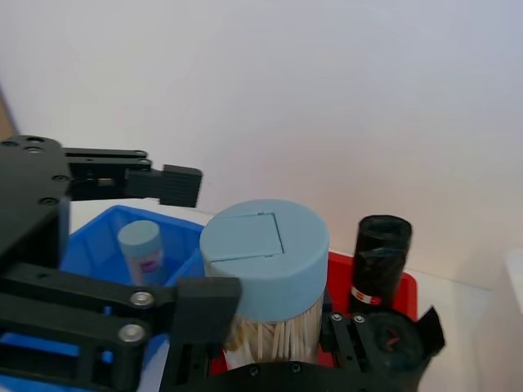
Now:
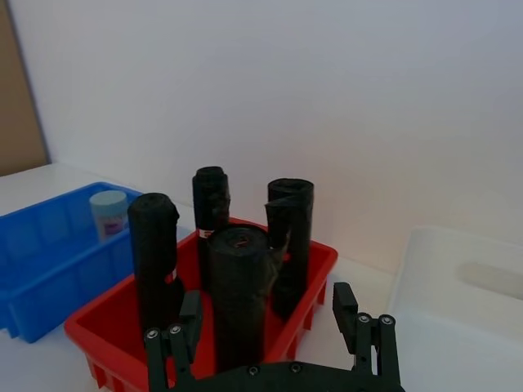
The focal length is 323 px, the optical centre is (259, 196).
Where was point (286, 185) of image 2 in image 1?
[380, 229]
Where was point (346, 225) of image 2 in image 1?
hidden
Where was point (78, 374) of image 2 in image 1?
out of view
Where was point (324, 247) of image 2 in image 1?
hidden
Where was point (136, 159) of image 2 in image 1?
hidden
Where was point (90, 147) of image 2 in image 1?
hidden
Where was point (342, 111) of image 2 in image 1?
[407, 117]
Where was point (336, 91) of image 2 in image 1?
[401, 96]
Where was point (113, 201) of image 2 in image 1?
[148, 238]
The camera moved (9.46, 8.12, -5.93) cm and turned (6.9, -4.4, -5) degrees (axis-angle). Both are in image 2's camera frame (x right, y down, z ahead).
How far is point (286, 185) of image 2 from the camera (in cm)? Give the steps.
Match in image 1: (380, 229)
Lens distortion: small
With the camera's turn undone = (380, 229) rotated by (-6.9, 4.4, 5) degrees = (407, 283)
Disparity in x = 407 − 286 = 121 px
Pixels from centre = 407 − 259 = 148 px
Depth = (focal length × move right − pixels from centre × move ahead) / disparity = (323 × 9.46 − 148 × (-5.93)) / 121 = (3055.58 − (-877.64)) / 121 = 3933.22 / 121 = 32.5 cm
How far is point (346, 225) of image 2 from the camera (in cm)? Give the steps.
Match in image 1: hidden, so can't triangulate
Estimated depth ≈ 48.4 cm
